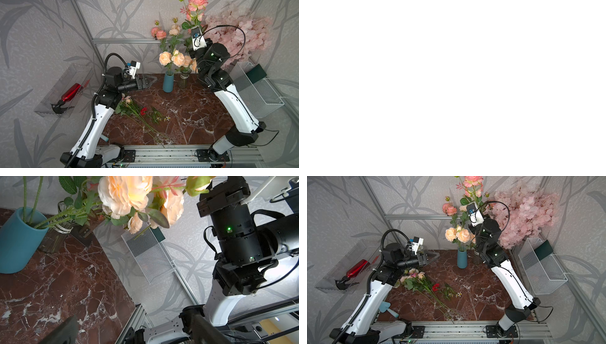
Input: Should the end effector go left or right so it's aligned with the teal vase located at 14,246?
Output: left
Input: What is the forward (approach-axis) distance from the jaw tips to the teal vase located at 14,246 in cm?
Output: approx. 22.4 centimeters
